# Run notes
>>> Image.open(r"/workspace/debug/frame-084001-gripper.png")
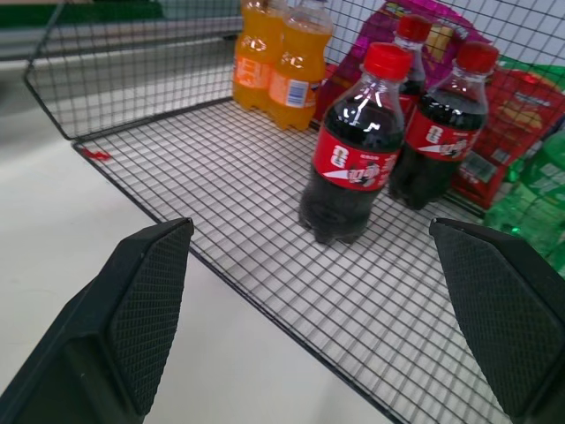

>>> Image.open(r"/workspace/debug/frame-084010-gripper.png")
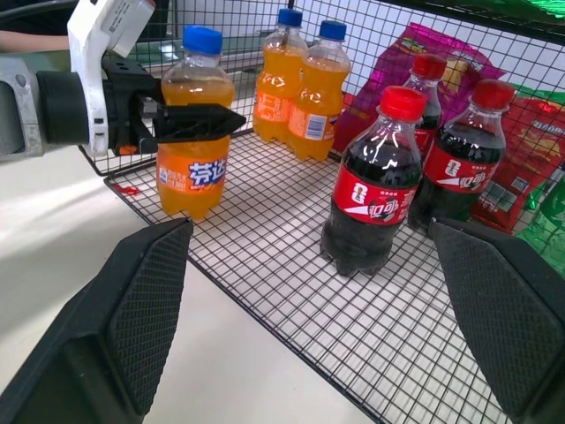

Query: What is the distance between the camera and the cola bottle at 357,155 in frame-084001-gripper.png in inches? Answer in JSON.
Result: {"answer_in": 9.4}
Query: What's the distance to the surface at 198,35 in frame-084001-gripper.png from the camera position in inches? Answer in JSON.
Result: {"answer_in": 20.2}
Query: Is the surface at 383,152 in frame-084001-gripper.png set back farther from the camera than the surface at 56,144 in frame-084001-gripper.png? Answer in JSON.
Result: {"answer": false}
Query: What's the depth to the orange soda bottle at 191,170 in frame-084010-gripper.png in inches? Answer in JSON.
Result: {"answer_in": 11.5}
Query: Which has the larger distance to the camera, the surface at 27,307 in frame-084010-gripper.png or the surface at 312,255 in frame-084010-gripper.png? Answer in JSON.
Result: {"answer": "surface at 312,255 in frame-084010-gripper.png"}
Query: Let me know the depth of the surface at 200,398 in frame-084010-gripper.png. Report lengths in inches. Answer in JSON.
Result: {"answer_in": 8.1}
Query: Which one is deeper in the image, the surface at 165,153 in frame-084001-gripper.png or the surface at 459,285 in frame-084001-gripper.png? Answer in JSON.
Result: {"answer": "surface at 165,153 in frame-084001-gripper.png"}
